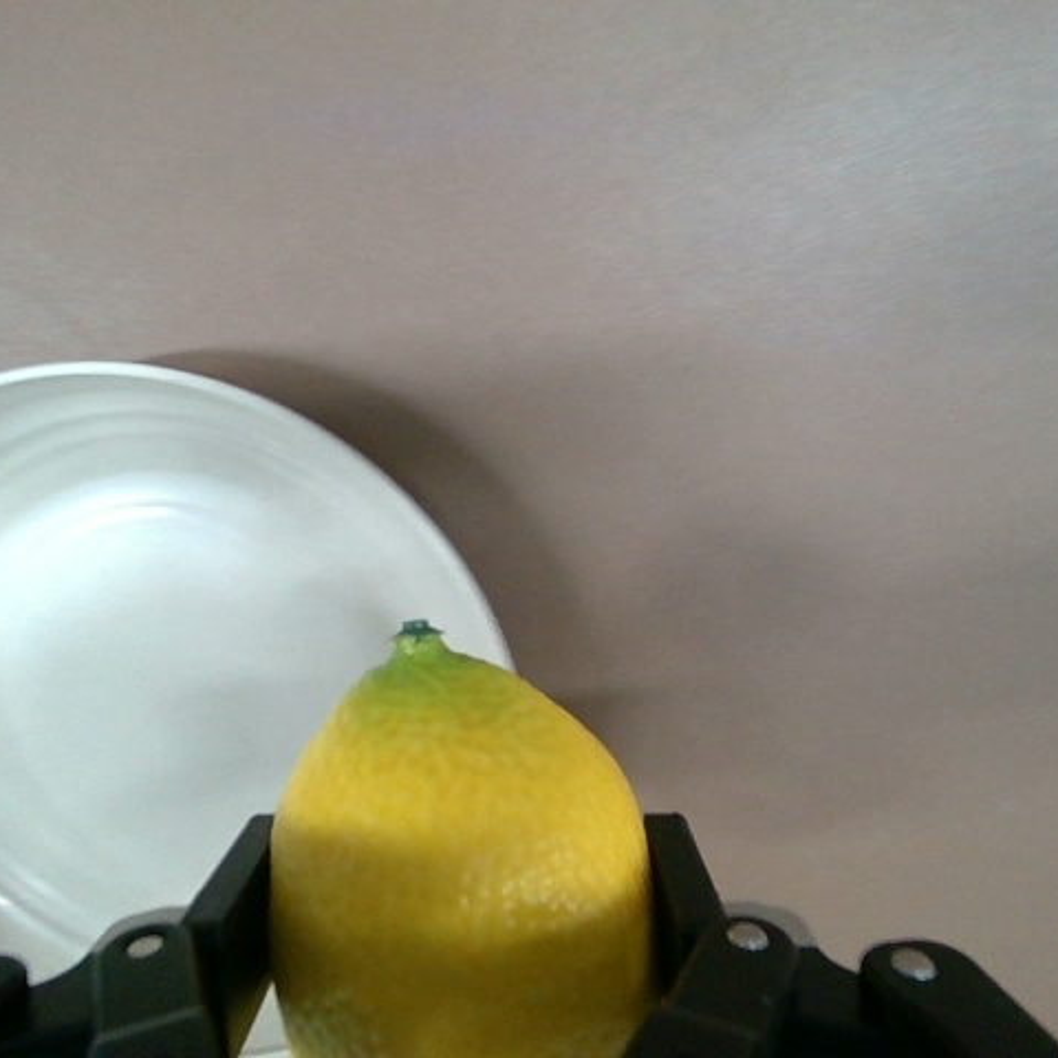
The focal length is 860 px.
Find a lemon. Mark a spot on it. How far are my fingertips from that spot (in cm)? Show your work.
Where the fingertips would meet: pixel (469, 843), depth ≈ 16.4 cm
Lemon: pixel (459, 847), depth ≈ 11.7 cm
Ahead = object depth − fingertip depth = 11.7 − 16.4 = -4.7 cm
Right of the fingertips ≈ 0.2 cm
Down from the fingertips ≈ -1.7 cm
Total distance = √(ahead² + right² + down²) = √((-4.7)² + 0.2² + (-1.7)²) = 5.0 cm
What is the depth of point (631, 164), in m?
0.20
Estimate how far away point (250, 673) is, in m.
0.23
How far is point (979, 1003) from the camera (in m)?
0.10
